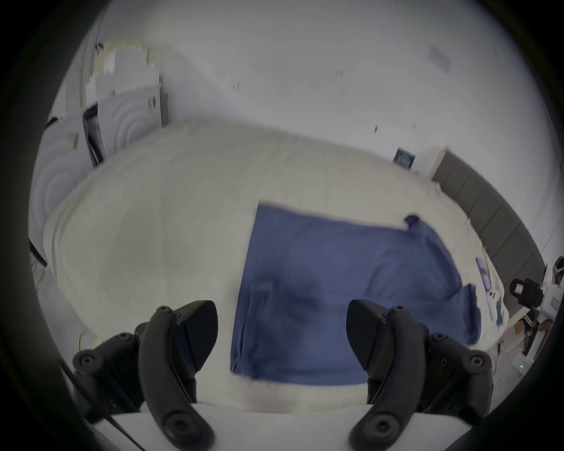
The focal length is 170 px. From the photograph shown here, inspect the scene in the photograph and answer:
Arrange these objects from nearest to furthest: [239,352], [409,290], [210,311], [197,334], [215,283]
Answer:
[197,334], [210,311], [239,352], [215,283], [409,290]

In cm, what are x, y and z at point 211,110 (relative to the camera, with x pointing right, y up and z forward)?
(-51.6, 83.8, 94.8)

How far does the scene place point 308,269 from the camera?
0.928ft

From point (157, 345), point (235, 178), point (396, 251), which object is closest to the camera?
point (157, 345)

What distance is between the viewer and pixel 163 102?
2.873ft

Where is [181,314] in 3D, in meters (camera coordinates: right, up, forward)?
(-0.054, -0.047, 0.070)

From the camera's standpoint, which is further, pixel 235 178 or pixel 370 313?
pixel 235 178

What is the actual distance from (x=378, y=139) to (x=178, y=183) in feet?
3.922

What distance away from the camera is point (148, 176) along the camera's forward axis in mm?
399

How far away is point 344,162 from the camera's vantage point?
681 millimetres

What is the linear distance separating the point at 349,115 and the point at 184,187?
1.042 meters

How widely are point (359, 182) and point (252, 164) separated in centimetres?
38.8

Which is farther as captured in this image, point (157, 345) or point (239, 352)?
point (239, 352)

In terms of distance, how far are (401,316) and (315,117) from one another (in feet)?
3.775

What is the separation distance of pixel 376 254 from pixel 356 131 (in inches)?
38.11

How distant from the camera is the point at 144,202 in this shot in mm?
327

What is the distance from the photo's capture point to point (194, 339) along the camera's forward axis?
0.221 ft

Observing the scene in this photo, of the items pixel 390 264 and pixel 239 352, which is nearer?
pixel 239 352

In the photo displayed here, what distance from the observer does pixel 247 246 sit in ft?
0.976

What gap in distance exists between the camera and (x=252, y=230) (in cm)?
32.2

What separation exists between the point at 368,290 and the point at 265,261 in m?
0.196

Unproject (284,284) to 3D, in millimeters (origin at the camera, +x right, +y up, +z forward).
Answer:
(3, -93, 256)

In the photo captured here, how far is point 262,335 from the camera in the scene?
0.195 m
